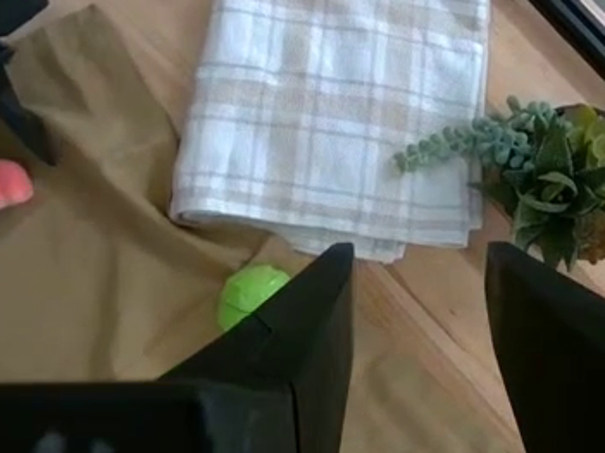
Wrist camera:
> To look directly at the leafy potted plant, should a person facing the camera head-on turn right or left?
left
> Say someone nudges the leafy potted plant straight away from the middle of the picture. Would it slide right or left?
right
